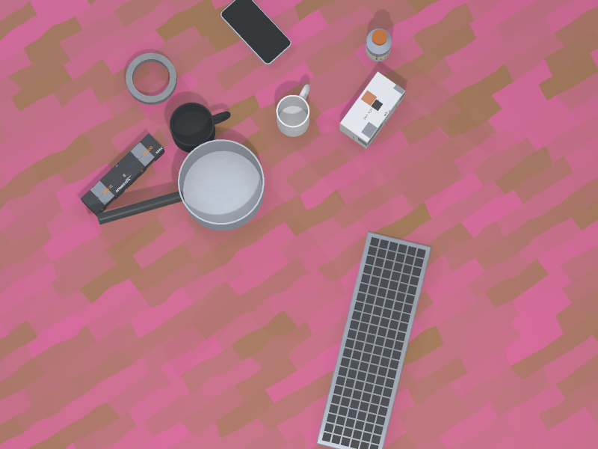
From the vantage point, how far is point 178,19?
4.694 meters

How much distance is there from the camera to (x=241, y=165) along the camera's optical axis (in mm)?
4642

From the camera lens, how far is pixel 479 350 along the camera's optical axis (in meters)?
4.585

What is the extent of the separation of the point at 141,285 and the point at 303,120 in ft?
1.523

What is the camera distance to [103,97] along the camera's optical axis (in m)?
4.669

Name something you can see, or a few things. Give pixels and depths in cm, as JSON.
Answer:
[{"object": "box", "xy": [122, 175], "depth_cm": 460.6}]

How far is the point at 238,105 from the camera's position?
4.665 m

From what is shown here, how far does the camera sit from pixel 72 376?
4581mm

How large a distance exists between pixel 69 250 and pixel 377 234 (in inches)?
24.23

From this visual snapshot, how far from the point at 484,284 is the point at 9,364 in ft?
3.135

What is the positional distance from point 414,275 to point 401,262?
0.037 m

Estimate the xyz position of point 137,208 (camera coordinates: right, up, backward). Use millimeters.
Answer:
(-315, 31, -4521)

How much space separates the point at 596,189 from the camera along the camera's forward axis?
463.5 cm

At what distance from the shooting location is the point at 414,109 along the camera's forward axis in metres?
4.662

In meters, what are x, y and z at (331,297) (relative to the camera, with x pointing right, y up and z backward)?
(0.065, -0.145, -4.603)
